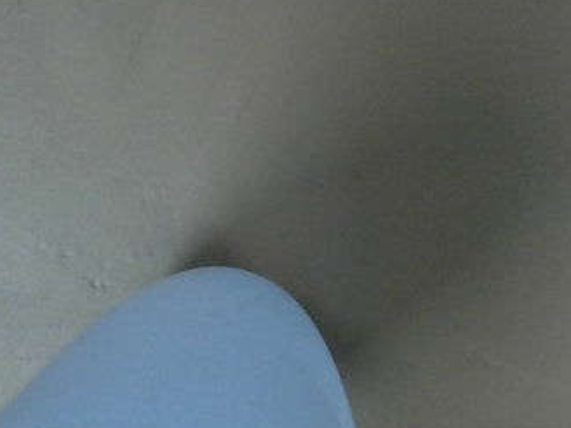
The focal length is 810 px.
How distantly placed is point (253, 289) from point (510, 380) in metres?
0.081

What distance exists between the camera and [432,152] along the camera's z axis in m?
0.209

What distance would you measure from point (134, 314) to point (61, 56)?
0.251 feet

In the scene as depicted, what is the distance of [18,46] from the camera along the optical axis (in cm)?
20.7

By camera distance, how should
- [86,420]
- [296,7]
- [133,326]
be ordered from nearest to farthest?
[86,420] → [133,326] → [296,7]

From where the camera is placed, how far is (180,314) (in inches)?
6.49

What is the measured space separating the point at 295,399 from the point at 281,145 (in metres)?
0.085

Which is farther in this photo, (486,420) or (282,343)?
(486,420)

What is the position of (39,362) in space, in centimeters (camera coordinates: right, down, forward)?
(-7.0, 4.2, 23.0)

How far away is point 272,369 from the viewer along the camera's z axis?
0.490 ft

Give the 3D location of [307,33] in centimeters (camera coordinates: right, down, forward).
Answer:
(0.5, -4.5, 20.3)

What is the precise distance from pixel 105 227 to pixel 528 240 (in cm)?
11.3

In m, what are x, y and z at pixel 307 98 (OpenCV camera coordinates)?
(0.006, -0.029, 0.207)

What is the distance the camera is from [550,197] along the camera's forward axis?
211 millimetres

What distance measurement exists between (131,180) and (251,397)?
3.80 inches

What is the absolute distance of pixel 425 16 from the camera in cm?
20.1

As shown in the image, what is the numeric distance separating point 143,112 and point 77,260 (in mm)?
45

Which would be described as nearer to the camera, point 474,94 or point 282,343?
point 282,343

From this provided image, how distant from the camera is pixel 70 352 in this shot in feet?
0.509

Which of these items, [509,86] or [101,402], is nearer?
[101,402]

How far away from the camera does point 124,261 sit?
0.725 ft

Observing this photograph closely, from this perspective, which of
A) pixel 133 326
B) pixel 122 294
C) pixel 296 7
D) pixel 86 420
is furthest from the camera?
pixel 122 294

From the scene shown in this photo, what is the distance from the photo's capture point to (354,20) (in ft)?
0.662
